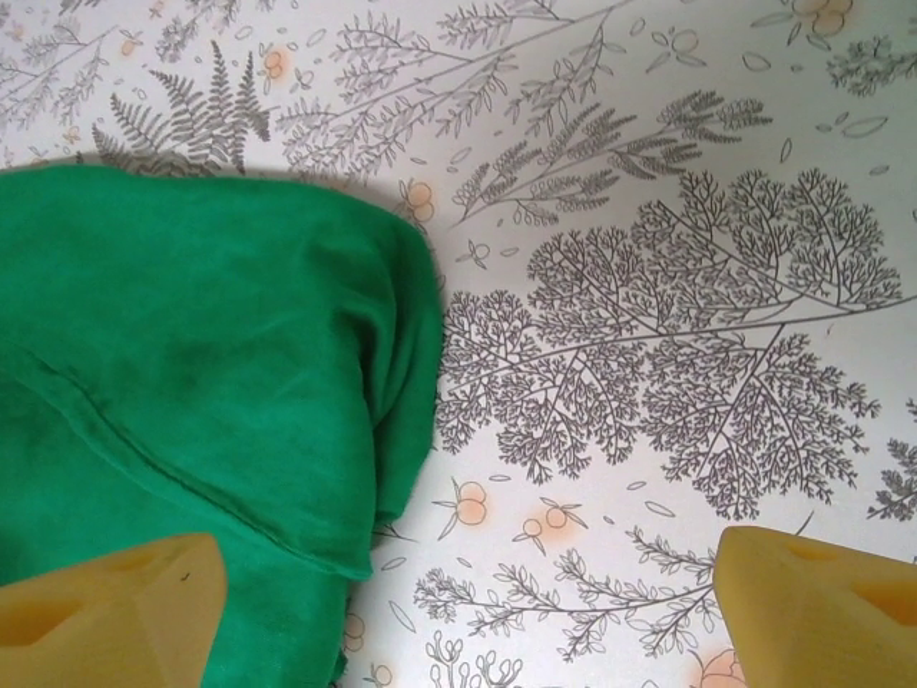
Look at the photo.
Query: Relative to the gripper, how far over to the left or right is the green t-shirt at pixel (221, 344)? Roughly is fine. Answer in a sentence.
Result: The TCP must translate sideways to align with the green t-shirt at pixel (221, 344), by 9 cm left.
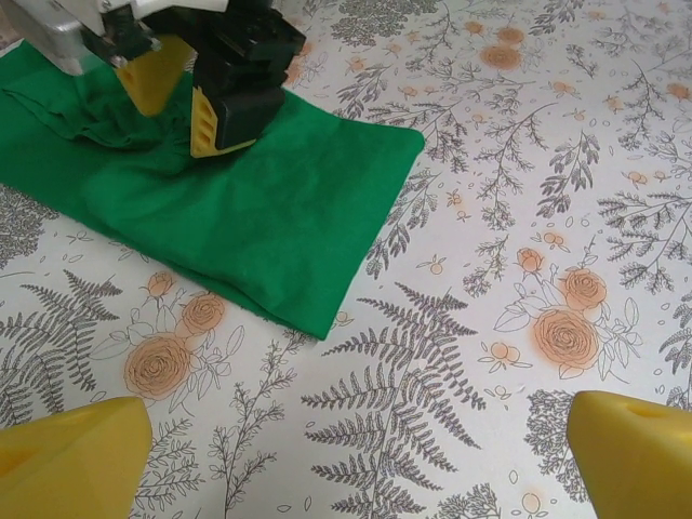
Query: Relative to the gripper, how far over to the left or right is the limp dark green cloth t-shirt at pixel (273, 226)? Roughly is fine. Answer in a sentence.
Result: The TCP must translate sideways to align with the limp dark green cloth t-shirt at pixel (273, 226), by 5 cm left.
